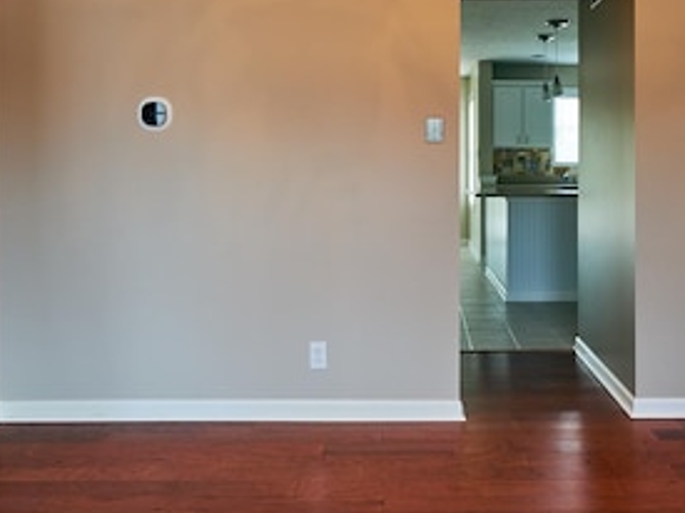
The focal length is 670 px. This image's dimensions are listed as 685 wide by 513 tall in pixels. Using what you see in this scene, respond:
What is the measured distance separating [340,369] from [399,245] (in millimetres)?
618

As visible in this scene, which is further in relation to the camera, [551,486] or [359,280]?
[359,280]

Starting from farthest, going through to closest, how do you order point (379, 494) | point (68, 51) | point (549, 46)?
point (549, 46), point (68, 51), point (379, 494)

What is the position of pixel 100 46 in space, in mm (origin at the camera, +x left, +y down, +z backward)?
(1071, -949, -2943)

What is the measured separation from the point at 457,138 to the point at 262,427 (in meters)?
1.53

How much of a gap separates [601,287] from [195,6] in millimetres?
2475

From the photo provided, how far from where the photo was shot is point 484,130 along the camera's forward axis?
25.7 feet

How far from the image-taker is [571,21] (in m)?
5.65

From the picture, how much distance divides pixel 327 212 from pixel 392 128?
48 centimetres

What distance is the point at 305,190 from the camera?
3.01 meters

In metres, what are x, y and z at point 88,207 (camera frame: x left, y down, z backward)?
(1.12, -0.24, -3.05)

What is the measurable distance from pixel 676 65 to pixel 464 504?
2.02 m

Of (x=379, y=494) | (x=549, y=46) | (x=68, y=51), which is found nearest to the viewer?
(x=379, y=494)

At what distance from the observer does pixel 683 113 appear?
287cm

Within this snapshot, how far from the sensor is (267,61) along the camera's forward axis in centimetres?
292

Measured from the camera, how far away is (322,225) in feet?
9.96

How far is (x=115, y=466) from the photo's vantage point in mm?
2765

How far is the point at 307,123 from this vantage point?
117 inches

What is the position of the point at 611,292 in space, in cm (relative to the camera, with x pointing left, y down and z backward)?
(-136, 16, -339)

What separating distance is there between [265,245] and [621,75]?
6.03 feet

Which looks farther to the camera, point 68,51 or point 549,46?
point 549,46

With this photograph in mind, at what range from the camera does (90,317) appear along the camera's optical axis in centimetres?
313

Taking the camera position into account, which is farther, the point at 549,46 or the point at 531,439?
the point at 549,46
